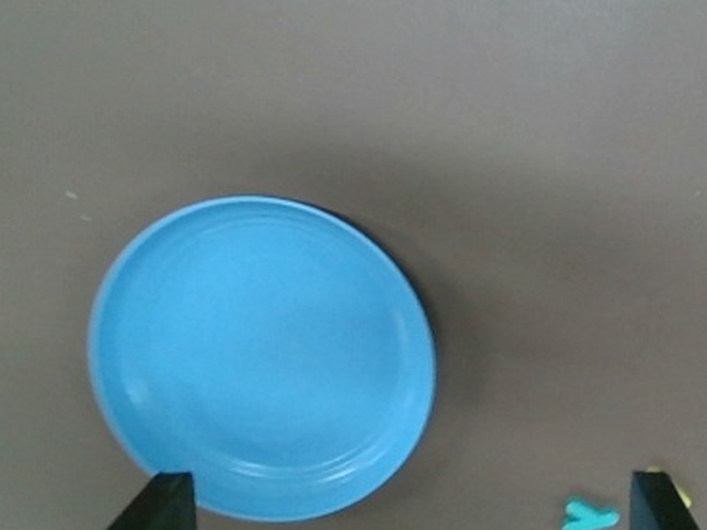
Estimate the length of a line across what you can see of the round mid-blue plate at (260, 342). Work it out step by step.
True size ≈ 20.0 cm
Edge pixels: (113, 264), (412, 449)
Size in the image = √((412 − 113)² + (449 − 264)²) = 352 px
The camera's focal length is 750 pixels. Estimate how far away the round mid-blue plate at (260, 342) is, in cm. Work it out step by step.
Distance from the camera = focal length × true size ÷ size in the image = 750 × 20.0 ÷ 352 = 42.6 cm
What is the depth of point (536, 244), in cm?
42.7
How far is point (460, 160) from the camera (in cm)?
41.9
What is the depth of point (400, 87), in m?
0.411
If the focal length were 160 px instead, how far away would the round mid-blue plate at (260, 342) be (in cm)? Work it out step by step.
Distance from the camera = focal length × true size ÷ size in the image = 160 × 20.0 ÷ 352 = 9.1 cm
